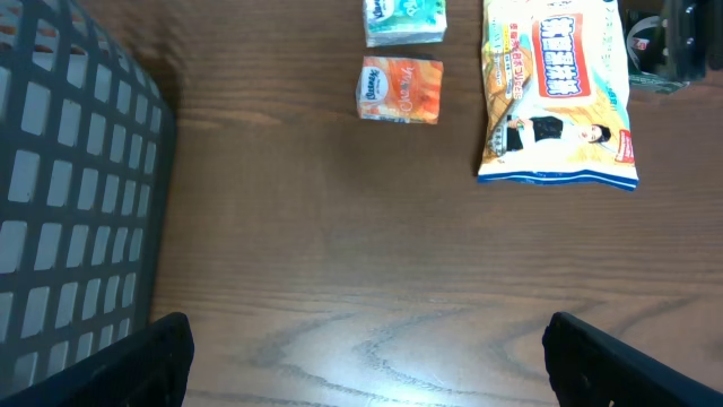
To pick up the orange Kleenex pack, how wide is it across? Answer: ~73 millimeters
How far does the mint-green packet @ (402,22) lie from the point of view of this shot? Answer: ~329 millimeters
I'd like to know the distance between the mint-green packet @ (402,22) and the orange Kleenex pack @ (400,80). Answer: ~55 millimeters
